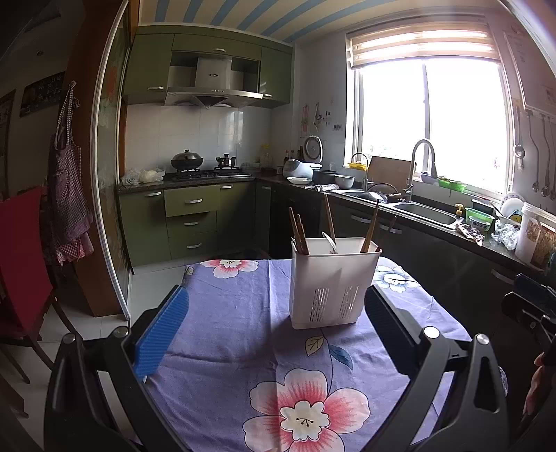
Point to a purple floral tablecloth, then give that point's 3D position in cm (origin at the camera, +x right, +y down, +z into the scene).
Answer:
(243, 313), at (-6.3, 16.7, 39.5)

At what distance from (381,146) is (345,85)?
25.59 inches

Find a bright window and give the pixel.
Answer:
(431,122)

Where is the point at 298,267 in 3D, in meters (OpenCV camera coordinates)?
(0.033, 0.057, 0.309)

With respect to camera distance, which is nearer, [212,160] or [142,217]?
[142,217]

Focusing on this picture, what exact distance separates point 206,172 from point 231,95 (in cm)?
80.8

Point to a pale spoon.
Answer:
(330, 242)

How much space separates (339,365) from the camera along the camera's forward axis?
27.5cm

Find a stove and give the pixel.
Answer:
(205, 174)

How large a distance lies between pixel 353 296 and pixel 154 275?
183.7cm

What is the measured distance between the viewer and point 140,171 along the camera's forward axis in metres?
1.583

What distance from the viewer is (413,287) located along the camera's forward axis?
46.6 centimetres

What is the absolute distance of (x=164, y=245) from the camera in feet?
5.624

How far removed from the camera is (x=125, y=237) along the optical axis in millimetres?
1493

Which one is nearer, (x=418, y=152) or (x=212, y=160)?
(x=418, y=152)

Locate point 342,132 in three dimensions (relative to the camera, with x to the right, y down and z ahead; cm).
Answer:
(59.2, -85.4, 172.0)

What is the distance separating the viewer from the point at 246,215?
6.705 ft

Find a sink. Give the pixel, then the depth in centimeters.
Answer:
(426, 212), 107.4 centimeters

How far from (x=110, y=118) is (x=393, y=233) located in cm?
199.1

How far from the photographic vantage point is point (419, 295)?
1.413ft

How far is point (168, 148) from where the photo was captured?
1907 mm

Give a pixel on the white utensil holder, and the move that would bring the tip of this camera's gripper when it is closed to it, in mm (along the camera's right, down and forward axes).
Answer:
[332,283], offset (89, 53, 192)
